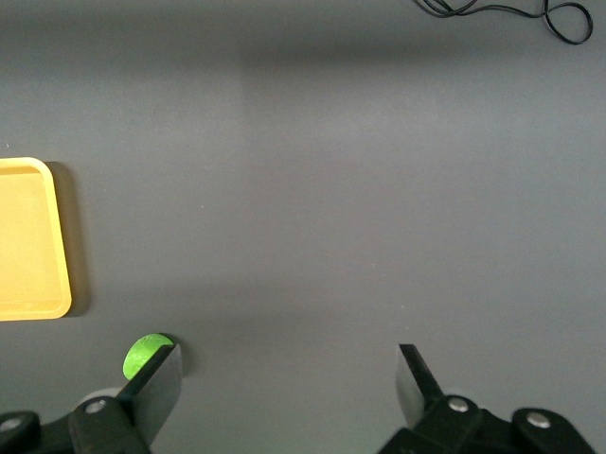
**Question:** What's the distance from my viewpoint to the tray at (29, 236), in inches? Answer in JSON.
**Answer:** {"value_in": 24.1}

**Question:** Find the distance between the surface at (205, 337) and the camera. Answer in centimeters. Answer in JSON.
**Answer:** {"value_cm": 62.6}

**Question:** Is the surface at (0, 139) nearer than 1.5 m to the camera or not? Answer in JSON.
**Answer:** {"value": true}

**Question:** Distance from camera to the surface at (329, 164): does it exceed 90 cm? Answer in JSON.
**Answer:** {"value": false}

